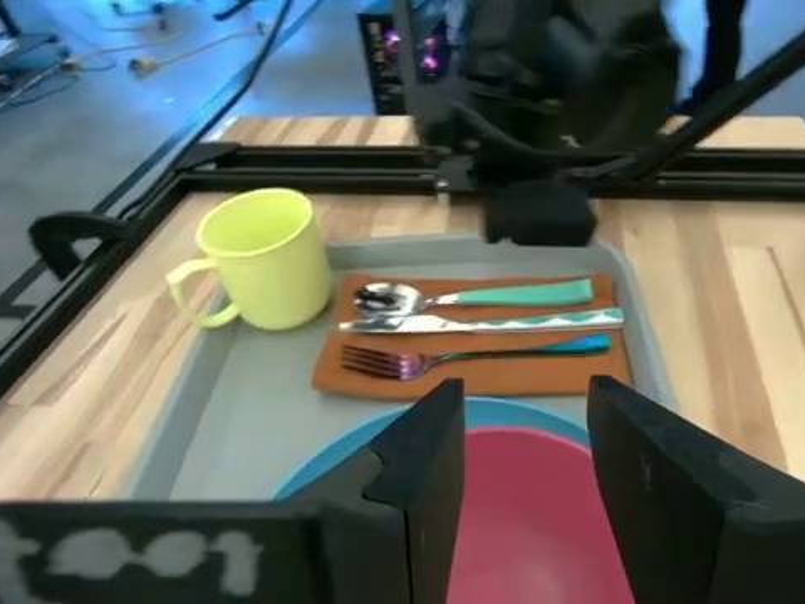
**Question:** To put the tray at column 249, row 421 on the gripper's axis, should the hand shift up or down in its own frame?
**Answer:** To aim directly at the tray at column 249, row 421, the end effector must shift, in its own frame, down.

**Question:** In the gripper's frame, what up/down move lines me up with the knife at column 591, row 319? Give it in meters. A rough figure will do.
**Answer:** The gripper's vertical error to the knife at column 591, row 319, expressed in its own frame, is 0.10 m down.

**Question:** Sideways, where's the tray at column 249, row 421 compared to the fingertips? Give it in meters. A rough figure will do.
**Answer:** Estimate: 0.18 m to the left.

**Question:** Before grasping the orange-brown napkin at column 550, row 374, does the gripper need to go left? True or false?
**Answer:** False.

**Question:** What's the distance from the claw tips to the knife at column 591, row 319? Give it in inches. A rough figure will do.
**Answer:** roughly 13 in

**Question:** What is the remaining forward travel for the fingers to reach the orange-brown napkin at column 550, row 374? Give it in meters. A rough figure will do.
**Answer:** Looks like 0.26 m.

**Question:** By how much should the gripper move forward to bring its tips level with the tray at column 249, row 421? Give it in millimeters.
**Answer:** Estimated 243 mm.

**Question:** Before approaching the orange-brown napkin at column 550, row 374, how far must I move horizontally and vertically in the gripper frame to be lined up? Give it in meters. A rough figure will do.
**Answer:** Move the gripper 0.04 m to the right and 0.13 m down.

